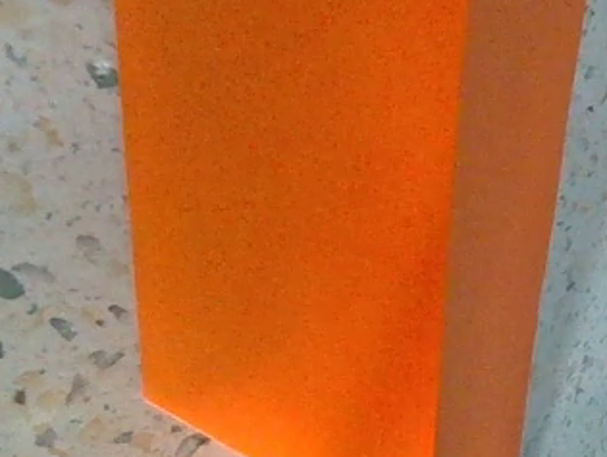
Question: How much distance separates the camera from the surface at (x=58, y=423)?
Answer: 0.100 meters.

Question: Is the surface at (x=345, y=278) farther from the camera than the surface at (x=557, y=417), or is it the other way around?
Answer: It would be the surface at (x=557, y=417).

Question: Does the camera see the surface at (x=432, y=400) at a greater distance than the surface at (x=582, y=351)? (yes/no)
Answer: No

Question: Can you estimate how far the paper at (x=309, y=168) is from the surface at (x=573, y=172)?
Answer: They're about 0.101 meters apart.

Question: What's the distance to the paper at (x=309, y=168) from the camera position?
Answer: 0.082 meters or so.

